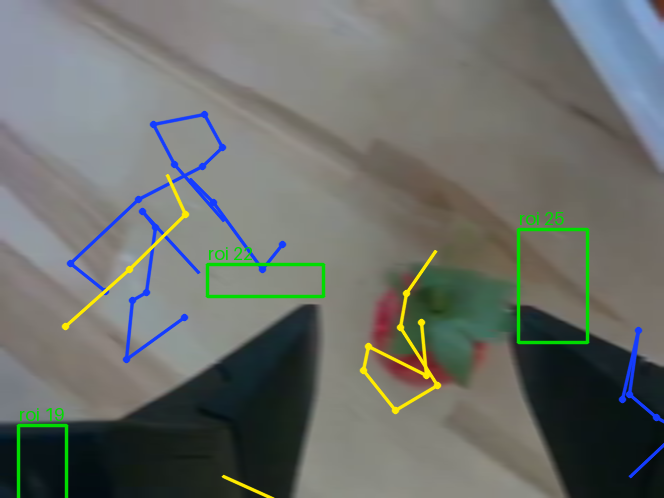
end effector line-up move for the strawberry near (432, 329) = Right by 3 mm / down by 11 mm.
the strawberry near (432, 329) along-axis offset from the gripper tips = 16 mm.
